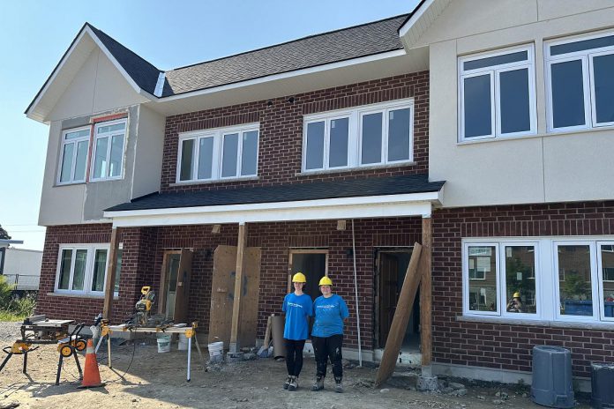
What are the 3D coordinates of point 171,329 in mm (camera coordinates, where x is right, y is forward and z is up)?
(-2436, 8508, -2245)

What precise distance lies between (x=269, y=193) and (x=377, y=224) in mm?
2454

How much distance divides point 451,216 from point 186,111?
7.84m

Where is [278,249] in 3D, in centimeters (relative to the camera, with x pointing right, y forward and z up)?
(-67, 1103, -104)

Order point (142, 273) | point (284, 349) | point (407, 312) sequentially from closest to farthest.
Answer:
point (407, 312)
point (284, 349)
point (142, 273)

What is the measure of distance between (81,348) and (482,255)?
734 cm

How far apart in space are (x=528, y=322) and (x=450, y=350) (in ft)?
4.68

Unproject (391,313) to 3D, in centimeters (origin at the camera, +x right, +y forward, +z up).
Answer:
(186, 1045, -241)

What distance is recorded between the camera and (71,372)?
864 centimetres

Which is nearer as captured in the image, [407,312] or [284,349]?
[407,312]

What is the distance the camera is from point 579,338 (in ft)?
24.9

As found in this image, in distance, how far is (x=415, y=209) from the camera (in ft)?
26.5

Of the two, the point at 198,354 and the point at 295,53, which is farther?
the point at 295,53

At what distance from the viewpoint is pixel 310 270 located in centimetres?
1088

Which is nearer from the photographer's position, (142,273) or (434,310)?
(434,310)

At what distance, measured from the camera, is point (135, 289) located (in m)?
12.1

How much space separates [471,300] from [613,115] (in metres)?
3.87

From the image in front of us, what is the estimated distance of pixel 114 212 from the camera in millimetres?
11344

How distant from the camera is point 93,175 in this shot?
522 inches

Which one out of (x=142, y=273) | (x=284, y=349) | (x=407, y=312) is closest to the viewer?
(x=407, y=312)

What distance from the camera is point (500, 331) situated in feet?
26.7

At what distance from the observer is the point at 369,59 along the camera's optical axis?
9617 mm

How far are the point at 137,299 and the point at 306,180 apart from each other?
539 cm
